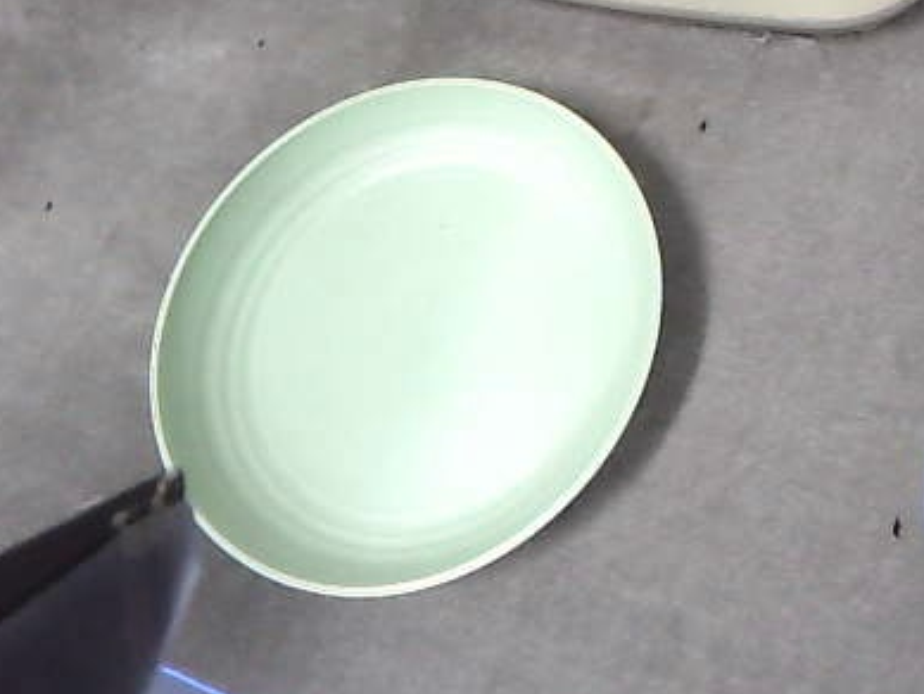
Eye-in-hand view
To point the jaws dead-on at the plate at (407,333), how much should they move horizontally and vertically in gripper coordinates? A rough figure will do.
6 cm left / 9 cm down
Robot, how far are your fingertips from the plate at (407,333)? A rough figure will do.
28 cm
